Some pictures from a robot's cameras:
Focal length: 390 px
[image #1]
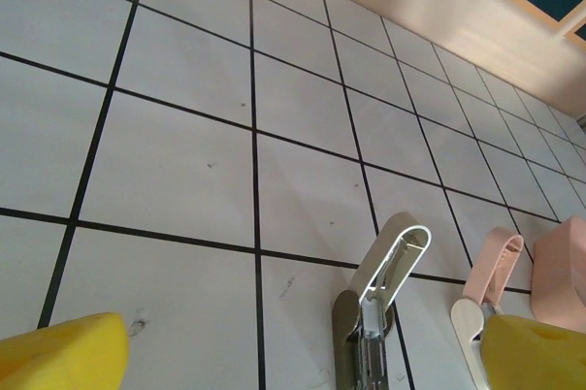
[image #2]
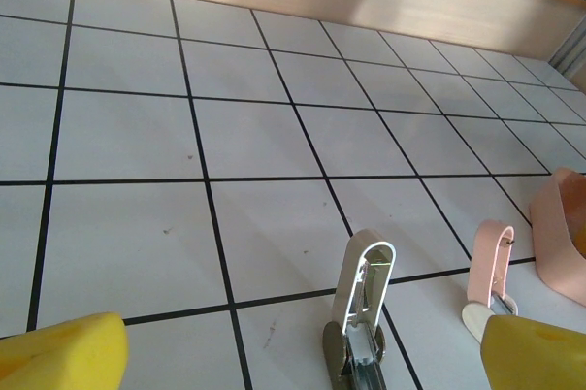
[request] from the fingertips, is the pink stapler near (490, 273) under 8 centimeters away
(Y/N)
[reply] N.
